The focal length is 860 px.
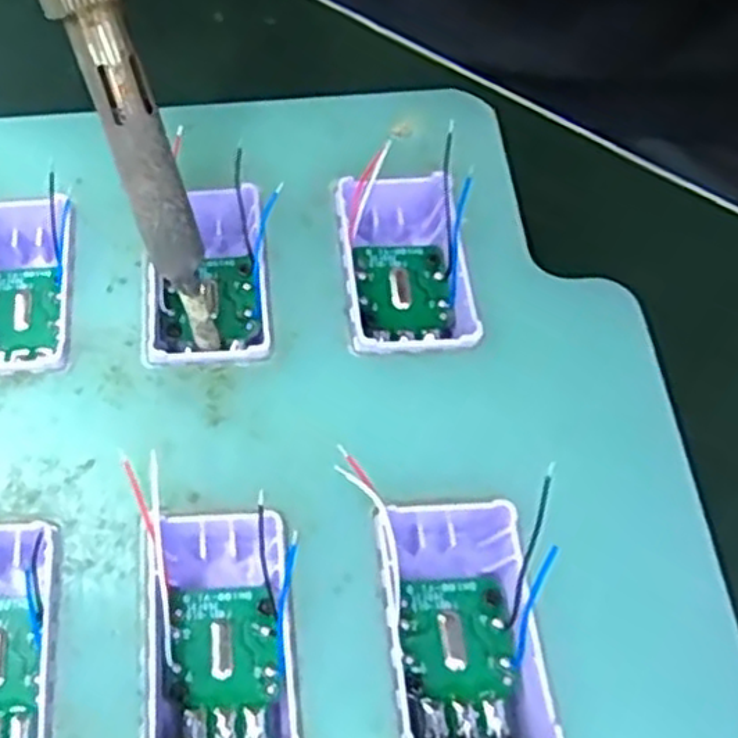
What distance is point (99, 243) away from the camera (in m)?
0.136

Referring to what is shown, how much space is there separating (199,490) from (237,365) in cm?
2.0

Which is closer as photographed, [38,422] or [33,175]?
[38,422]

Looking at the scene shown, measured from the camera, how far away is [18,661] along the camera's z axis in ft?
0.388

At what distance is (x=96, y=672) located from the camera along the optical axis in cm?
11.2

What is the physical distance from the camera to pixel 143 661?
0.114 meters

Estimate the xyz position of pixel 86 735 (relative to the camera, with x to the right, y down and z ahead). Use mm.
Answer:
(-36, 47, 109)

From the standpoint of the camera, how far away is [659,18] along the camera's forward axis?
0.357m

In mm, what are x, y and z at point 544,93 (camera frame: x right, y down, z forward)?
(72, -118, 376)

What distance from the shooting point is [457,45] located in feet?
1.190

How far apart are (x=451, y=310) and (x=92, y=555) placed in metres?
0.069

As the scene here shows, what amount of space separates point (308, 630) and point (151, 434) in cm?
3.5

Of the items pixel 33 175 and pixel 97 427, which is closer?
pixel 97 427

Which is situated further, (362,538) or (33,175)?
(33,175)

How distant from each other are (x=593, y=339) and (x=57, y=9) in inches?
3.63

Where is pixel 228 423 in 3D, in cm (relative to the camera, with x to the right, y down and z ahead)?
(-2.1, 0.8, 12.7)

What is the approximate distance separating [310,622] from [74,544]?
1.35 inches

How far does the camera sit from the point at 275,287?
0.448 feet

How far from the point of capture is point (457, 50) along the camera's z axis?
1.192 ft

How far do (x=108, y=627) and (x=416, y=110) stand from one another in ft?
0.328

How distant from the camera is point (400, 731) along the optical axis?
115 millimetres
